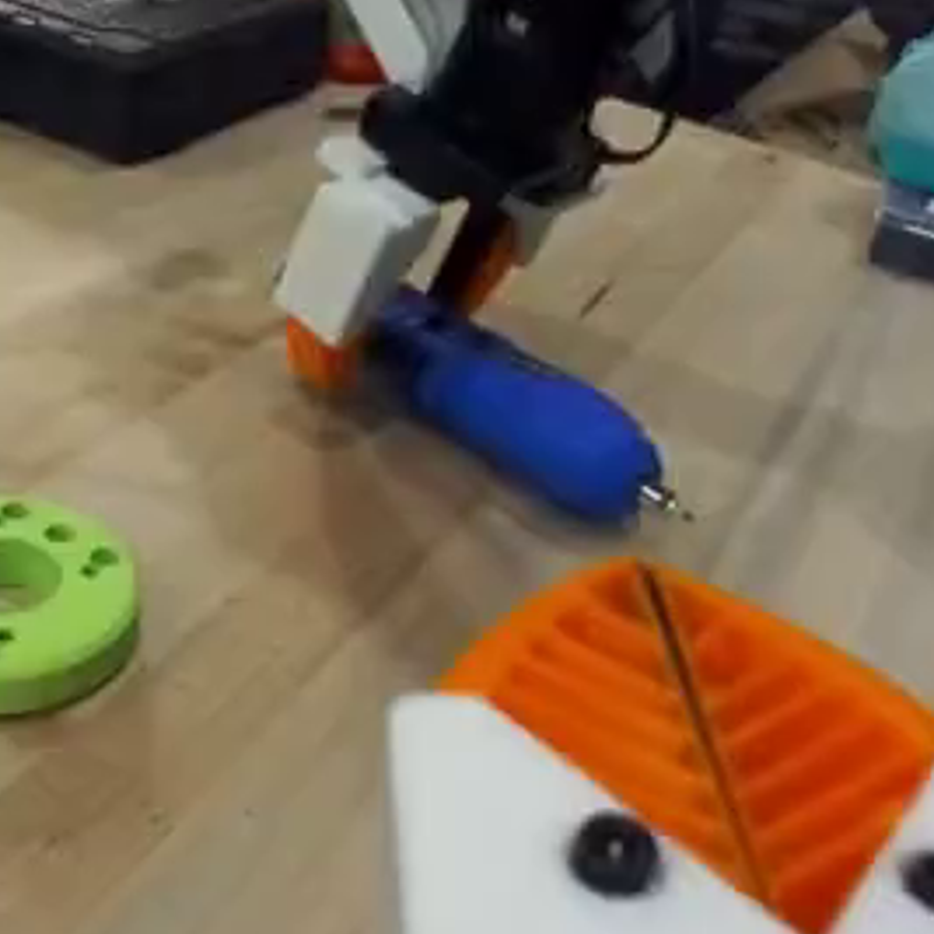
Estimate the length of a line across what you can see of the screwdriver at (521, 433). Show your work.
Actual span ≈ 4.4 cm
Endpoints: (500, 466), (560, 372)
Span in pixels = √((560 - 500)² + (466 - 372)²) = 112 px
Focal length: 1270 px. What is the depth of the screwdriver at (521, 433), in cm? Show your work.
Depth = focal length · actual span / span in pixels = 1270 · 4.4 / 112 = 49.9 cm
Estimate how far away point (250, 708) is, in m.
0.398
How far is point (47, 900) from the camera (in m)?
0.333
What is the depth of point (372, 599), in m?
0.448
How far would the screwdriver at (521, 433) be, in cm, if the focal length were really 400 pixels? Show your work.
Depth = focal length · actual span / span in pixels = 400 · 4.4 / 112 = 15.7 cm
